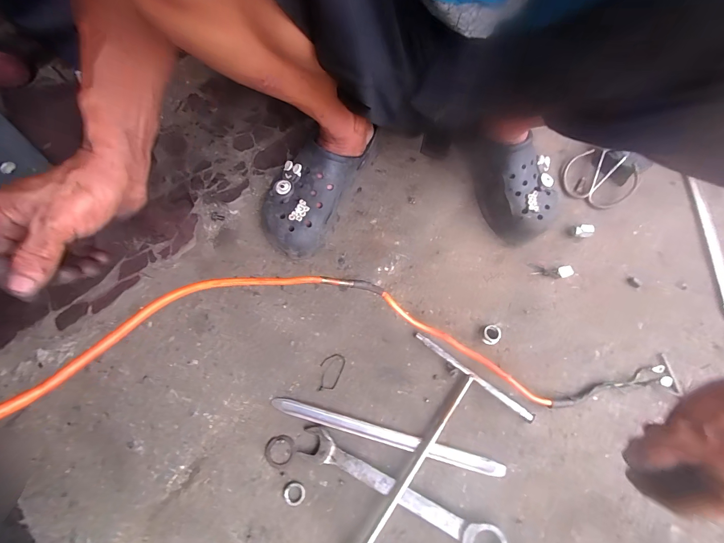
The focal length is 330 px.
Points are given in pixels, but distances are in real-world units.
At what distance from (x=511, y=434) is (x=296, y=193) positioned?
16.00 inches

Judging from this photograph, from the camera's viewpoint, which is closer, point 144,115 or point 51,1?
point 144,115

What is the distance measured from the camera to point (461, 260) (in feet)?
1.640

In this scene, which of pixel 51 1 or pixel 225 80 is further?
pixel 225 80

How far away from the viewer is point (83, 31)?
260 mm

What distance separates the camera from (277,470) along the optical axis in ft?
1.318

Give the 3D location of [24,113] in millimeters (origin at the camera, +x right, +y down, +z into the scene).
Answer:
(-550, -257, 539)

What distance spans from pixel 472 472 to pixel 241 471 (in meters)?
0.279

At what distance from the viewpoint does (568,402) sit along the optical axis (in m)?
0.416

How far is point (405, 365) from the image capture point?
1.449 feet

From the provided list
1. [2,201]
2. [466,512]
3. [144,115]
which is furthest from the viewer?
[466,512]

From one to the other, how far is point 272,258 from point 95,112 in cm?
24.8

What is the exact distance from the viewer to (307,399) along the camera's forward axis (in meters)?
0.426

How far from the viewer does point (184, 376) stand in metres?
0.415

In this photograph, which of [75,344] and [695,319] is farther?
[695,319]

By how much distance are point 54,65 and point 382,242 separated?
665 mm

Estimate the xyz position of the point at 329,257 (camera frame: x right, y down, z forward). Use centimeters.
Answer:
(-4.7, -1.9, 47.2)

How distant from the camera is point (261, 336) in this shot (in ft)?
1.432

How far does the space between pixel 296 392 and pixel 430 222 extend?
30.8 centimetres

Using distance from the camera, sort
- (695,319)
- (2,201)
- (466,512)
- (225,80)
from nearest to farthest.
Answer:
1. (2,201)
2. (466,512)
3. (695,319)
4. (225,80)

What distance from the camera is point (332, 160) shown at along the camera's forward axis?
16.74 inches

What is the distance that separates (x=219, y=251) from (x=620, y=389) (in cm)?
56.4

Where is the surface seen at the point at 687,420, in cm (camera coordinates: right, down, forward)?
(22.3, 10.2, 22.9)
